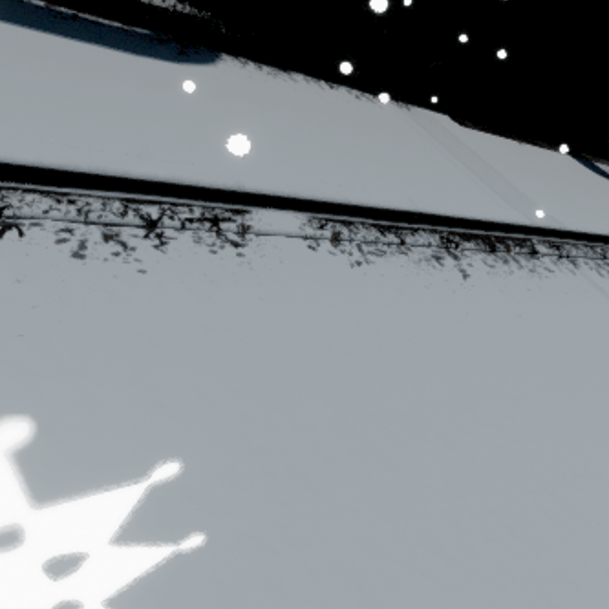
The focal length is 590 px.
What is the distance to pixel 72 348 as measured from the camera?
3999mm

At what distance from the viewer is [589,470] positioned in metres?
4.76

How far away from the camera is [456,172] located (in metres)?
9.00

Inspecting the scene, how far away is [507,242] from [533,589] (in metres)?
5.22

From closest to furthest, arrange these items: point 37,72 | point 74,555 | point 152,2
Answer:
point 74,555 < point 37,72 < point 152,2

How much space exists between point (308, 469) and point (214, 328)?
1.32 metres

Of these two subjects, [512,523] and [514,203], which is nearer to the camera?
[512,523]

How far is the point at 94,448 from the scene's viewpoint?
3.53 m

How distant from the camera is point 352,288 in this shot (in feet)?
18.7

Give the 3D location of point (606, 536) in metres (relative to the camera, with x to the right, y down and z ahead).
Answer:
(2.24, 1.71, 4.25)

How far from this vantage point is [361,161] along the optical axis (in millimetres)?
7775

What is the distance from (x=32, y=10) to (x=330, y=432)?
679 centimetres

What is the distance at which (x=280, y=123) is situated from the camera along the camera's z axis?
776 centimetres

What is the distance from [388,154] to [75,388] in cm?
598

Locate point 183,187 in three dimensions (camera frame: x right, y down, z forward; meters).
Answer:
(-1.09, -1.12, 5.63)

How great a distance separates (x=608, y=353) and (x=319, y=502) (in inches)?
178

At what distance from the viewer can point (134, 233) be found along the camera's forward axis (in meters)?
5.19

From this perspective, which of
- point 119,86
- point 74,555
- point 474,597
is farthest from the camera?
point 119,86

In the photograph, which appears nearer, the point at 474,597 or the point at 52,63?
the point at 474,597

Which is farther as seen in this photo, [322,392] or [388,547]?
[322,392]

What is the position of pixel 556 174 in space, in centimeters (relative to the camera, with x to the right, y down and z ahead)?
(541, -278, 1163)

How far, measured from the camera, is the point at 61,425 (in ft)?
11.8

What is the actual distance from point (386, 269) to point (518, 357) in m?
1.64
